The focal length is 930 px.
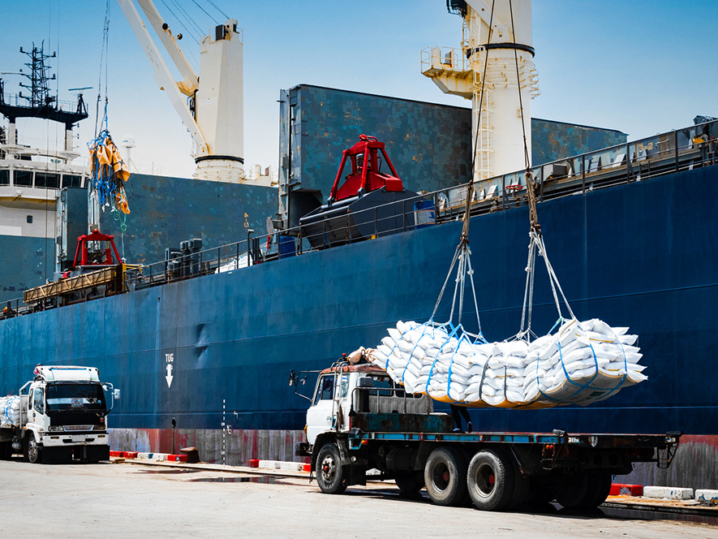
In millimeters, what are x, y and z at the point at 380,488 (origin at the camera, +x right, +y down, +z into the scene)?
(463, 4783, 20340)

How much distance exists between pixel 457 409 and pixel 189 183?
92.3 ft

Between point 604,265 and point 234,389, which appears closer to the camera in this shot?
point 604,265

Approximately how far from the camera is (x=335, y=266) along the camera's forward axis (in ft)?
84.4

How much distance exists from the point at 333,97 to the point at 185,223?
1517cm

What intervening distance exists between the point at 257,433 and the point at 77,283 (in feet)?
56.9

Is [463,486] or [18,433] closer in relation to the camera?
[463,486]

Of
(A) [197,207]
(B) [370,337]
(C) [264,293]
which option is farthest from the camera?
(A) [197,207]

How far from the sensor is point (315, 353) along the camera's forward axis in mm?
25651

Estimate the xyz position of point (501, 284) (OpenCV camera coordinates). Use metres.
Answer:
(3.18, 0.33, 20.59)

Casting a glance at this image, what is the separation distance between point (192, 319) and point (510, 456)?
62.3 ft

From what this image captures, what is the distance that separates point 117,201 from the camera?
41455 mm

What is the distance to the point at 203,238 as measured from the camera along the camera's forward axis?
1722 inches

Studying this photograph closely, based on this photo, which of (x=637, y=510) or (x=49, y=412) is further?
(x=49, y=412)

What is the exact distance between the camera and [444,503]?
15.7 metres

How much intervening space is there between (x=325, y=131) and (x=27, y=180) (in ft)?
122

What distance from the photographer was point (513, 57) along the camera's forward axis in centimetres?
3098

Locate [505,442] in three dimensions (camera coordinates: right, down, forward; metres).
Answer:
(2.30, 2.72, 14.52)

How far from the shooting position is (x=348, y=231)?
86.3 feet

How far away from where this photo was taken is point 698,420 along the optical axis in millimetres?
16101

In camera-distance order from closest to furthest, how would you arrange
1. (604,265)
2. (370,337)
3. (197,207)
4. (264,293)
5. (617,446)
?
(617,446) → (604,265) → (370,337) → (264,293) → (197,207)

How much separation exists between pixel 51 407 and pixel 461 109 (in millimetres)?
17321

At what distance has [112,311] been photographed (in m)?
37.6
